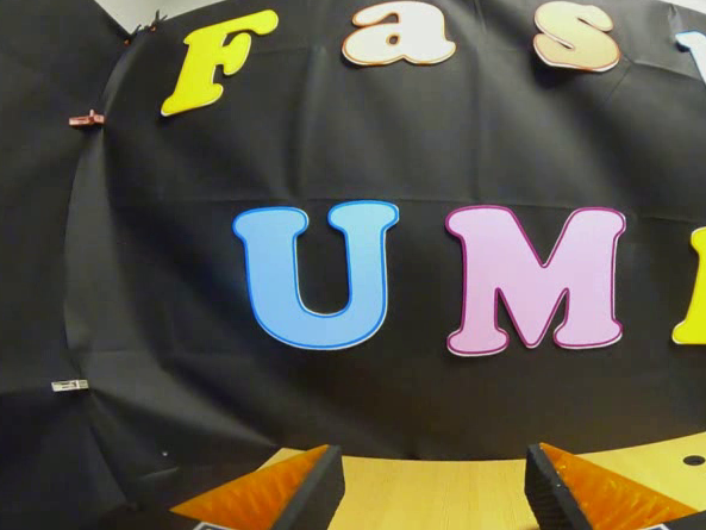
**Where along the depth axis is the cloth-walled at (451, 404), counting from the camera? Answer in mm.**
695 mm

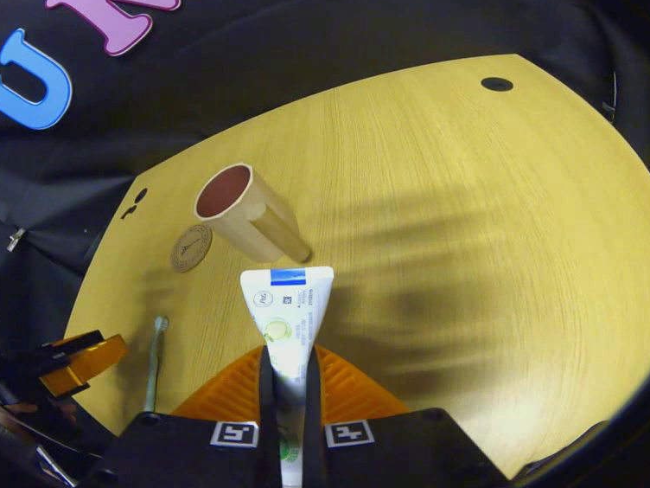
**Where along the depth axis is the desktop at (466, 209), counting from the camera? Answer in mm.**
234 mm

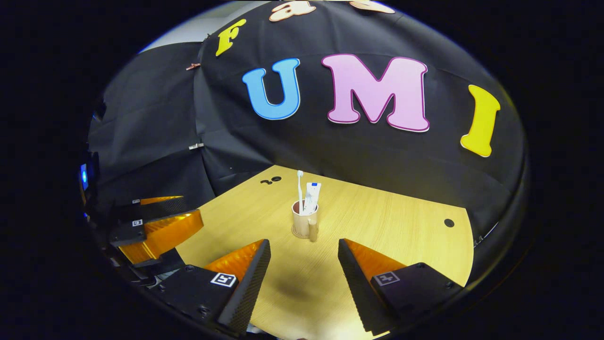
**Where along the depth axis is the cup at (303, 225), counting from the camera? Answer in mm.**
410 mm

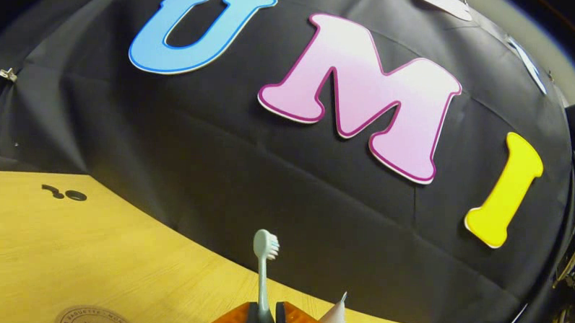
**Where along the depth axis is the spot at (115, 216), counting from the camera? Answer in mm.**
354 mm

